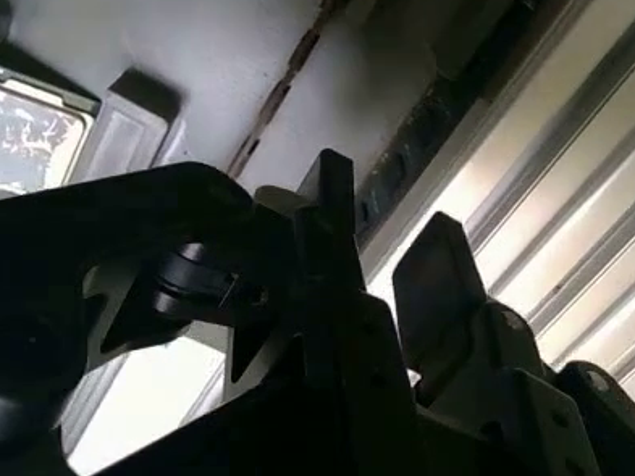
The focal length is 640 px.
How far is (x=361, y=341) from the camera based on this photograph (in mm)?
86

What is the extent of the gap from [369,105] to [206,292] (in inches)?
3.48

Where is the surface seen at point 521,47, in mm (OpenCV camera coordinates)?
(46, -43, 141)

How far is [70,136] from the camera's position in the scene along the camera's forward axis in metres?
0.176

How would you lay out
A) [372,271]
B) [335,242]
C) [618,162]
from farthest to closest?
[372,271], [618,162], [335,242]

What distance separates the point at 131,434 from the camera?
0.254m

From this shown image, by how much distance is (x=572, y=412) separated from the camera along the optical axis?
0.092 meters

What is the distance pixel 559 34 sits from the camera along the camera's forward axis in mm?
167

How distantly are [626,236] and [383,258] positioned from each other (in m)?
0.078

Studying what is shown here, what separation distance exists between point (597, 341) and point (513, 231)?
0.057 meters

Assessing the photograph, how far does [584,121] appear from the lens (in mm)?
179

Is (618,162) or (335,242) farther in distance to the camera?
(618,162)

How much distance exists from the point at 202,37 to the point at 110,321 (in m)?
0.098

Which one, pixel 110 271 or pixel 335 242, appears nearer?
pixel 110 271

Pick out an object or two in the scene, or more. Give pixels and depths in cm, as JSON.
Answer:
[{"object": "ram", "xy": [456, 107], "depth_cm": 15.2}]

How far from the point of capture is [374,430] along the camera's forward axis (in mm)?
72

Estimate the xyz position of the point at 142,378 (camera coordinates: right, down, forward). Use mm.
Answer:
(-64, 52, 239)

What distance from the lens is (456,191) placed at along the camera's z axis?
0.192 meters
